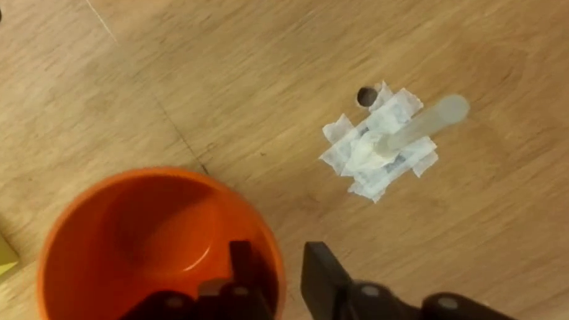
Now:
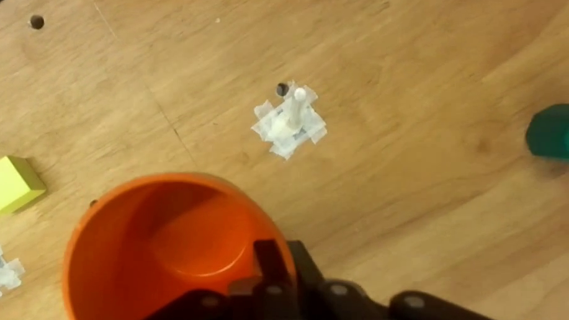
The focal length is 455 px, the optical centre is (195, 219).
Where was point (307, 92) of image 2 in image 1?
[406, 99]
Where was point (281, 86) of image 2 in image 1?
[365, 92]
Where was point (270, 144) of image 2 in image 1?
[349, 181]
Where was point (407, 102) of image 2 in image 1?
out of view
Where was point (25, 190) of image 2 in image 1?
out of view
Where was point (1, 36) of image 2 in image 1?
out of view
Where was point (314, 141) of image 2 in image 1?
[418, 172]
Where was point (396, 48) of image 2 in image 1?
[550, 22]
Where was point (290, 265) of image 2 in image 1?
on the gripper
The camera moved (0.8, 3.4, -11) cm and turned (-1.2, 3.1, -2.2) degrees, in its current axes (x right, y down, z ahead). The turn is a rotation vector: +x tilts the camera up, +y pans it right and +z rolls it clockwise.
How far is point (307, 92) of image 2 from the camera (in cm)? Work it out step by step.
Match in image 1: (406, 99)
Lens distortion: small
Without the rotation = (406, 99) rotated by (1.2, -3.1, 2.2) degrees = (382, 99)
Disparity in x = 382 - 307 = 75 px
Pixels from centre = 382 - 195 = 187 px
Depth = (focal length * move right - pixels from centre * move ahead) / disparity = (455 * 0.8 - 187 * (-11)) / 75 = (364 - (-2057)) / 75 = 2421 / 75 = 32.3 cm
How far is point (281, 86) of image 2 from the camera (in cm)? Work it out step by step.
Match in image 1: (365, 92)
Lens distortion: small
Without the rotation = (365, 92) rotated by (1.2, -3.1, 2.2) degrees = (343, 90)
Disparity in x = 343 - 281 = 62 px
Pixels from centre = 343 - 195 = 148 px
Depth = (focal length * move right - pixels from centre * move ahead) / disparity = (455 * 0.8 - 148 * (-11)) / 62 = (364 - (-1628)) / 62 = 1992 / 62 = 32.1 cm
